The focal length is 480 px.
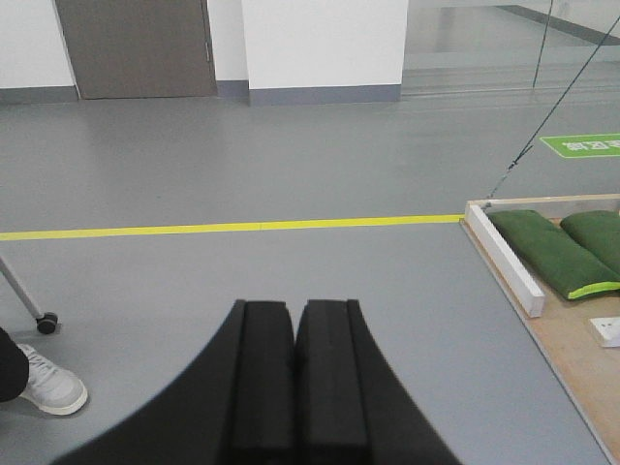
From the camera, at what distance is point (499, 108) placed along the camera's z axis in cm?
283.3

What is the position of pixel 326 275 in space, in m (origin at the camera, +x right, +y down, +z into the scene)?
(0.094, 0.208, 1.543)

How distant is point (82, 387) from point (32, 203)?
1147 millimetres

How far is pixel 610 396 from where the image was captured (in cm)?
110.4

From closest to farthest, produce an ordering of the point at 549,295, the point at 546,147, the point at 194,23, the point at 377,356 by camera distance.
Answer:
the point at 377,356
the point at 549,295
the point at 546,147
the point at 194,23

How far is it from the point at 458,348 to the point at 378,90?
2.043 m

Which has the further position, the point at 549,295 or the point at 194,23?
the point at 194,23

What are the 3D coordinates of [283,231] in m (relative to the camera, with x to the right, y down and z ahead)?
(-0.054, 0.074, 1.776)

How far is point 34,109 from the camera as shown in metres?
3.106

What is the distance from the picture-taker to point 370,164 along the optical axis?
224.7 cm

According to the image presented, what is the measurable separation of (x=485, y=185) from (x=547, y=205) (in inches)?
13.29

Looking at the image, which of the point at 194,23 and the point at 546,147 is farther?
the point at 194,23

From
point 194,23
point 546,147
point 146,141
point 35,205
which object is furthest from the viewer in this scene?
point 194,23

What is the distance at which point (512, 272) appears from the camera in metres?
1.403

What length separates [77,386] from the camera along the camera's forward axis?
1.153 m

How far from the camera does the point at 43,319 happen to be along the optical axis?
1341 mm

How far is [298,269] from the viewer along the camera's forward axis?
1574 millimetres

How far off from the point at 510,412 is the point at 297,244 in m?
0.842

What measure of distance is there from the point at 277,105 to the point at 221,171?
3.120 feet

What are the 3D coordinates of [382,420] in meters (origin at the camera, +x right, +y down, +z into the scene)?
(0.015, 0.038, 0.086)

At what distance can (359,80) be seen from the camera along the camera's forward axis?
2944 millimetres

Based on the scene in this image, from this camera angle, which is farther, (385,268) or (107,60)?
(107,60)

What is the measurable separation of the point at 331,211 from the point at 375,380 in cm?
179.5
